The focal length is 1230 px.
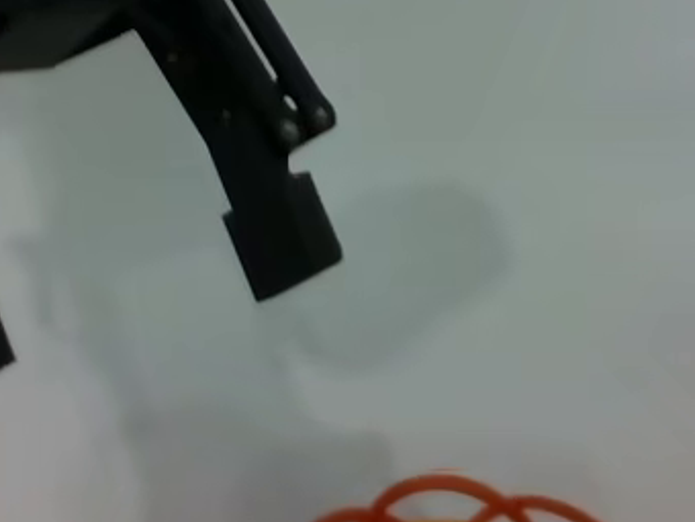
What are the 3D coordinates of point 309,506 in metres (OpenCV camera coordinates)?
(-0.011, 0.071, 0.366)

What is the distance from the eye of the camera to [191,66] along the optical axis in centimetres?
23.3

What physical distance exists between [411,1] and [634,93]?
0.11 metres

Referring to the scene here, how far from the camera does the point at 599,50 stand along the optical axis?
0.56m

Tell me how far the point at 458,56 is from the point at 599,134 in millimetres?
73

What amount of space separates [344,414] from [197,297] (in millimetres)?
67

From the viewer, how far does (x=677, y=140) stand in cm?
51.4

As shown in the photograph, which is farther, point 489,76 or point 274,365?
point 489,76

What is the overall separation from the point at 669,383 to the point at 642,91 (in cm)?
16.7

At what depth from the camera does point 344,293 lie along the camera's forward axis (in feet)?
1.41

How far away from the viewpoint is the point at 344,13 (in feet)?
1.82

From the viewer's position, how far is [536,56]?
54.7 cm

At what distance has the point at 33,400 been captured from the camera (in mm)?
382

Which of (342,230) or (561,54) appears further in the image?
(561,54)

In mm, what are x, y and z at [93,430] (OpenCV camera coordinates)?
(-76, 51, 376)

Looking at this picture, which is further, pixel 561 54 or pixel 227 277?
pixel 561 54

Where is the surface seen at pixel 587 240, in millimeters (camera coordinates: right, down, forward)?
(90, -8, 464)

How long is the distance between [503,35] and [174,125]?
0.540 ft

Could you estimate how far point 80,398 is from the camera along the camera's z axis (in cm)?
38.4

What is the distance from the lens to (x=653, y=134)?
1.691 ft

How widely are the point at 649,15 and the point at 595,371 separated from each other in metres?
0.23
